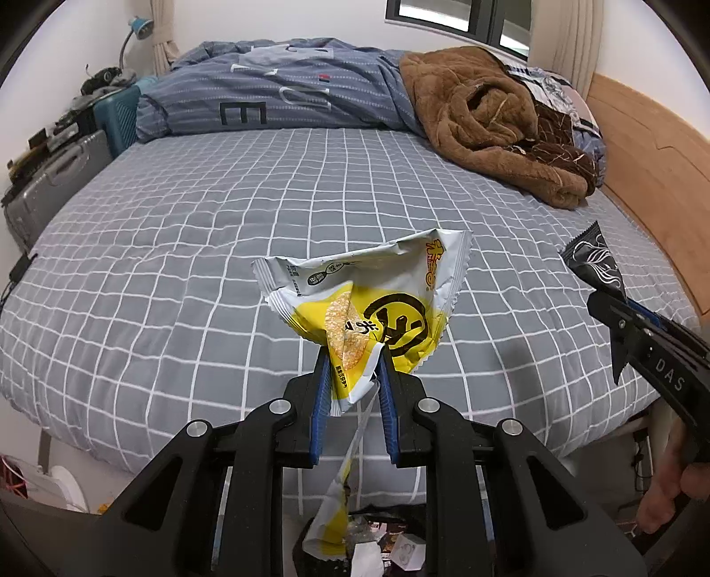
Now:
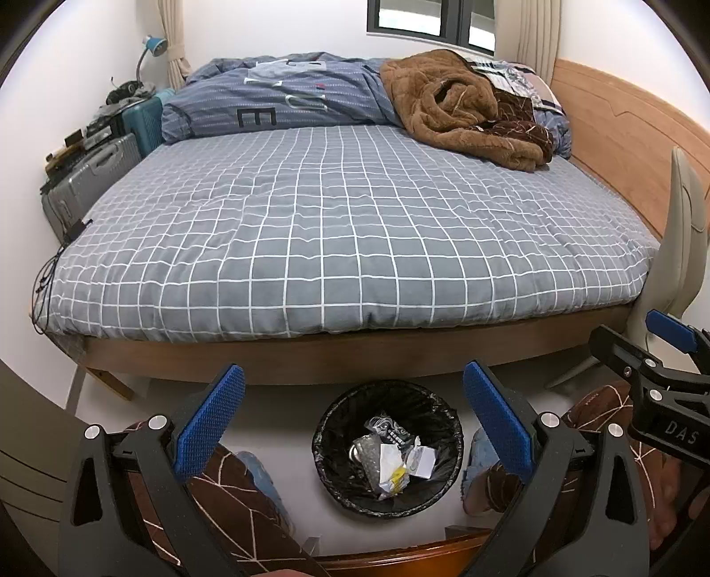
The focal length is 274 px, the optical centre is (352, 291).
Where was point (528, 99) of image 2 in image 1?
[567, 116]
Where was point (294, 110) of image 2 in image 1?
[289, 106]
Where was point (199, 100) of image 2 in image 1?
[176, 91]
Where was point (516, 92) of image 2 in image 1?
[554, 106]
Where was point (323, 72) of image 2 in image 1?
[329, 61]
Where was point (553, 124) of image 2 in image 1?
[590, 148]
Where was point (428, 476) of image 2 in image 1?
[419, 568]
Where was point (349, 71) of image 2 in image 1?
[362, 62]
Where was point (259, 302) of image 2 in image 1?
hidden
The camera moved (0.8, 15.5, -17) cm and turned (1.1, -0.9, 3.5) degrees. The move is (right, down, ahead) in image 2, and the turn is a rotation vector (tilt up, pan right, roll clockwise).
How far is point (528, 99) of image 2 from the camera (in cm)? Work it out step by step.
In image 1: (567, 116)
Lens distortion: too large to triangulate
Estimated depth ~ 83.6 cm
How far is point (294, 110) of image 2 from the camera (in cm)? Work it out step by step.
In image 1: (289, 106)
Lens distortion: too large to triangulate
Estimated depth ~ 84.6 cm
